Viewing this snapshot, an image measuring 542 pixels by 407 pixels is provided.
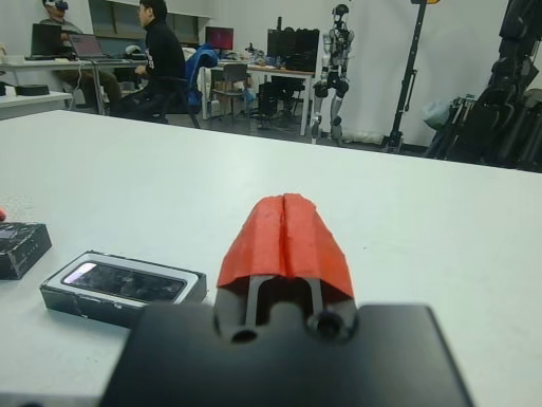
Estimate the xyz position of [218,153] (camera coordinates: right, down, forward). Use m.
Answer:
(-0.097, -0.091, 0.597)

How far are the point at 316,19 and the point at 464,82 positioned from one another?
1.777 m

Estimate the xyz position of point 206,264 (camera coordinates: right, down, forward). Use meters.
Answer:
(-0.059, 0.057, 0.288)

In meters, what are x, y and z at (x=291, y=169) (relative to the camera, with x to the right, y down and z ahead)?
(0.034, -0.056, 0.539)

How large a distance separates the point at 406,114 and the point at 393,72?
0.411 m

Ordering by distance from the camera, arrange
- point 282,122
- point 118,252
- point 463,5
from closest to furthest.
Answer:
point 118,252 → point 463,5 → point 282,122

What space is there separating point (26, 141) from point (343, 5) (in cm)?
296.3

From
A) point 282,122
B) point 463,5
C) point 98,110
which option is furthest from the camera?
point 282,122

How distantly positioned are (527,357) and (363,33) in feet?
11.052

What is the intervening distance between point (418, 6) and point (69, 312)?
11.142ft

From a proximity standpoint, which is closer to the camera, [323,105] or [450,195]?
[450,195]

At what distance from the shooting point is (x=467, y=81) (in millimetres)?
2846

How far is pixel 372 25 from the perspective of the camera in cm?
299.5

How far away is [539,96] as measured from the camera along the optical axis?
2.530 meters

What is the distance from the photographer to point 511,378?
0.191m

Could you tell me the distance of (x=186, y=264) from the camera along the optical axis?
0.287 meters

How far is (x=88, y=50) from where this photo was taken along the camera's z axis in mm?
2932

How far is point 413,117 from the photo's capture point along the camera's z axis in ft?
10.253

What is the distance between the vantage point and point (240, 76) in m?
3.603

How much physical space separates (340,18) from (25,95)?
2611 mm

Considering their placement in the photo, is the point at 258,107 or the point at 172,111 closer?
the point at 172,111

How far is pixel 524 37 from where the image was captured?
1435mm

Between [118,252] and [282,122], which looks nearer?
[118,252]
